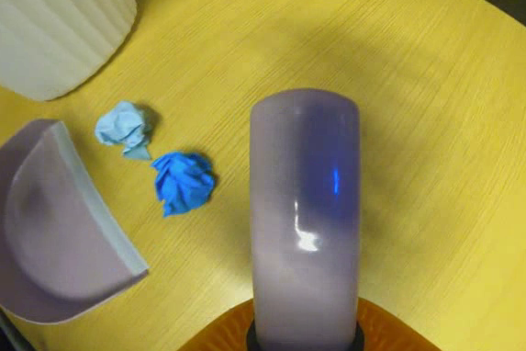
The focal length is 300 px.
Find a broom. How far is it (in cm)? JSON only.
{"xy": [304, 209], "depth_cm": 8.9}
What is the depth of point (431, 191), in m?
0.199
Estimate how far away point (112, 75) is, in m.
0.237
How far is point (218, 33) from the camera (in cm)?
23.1
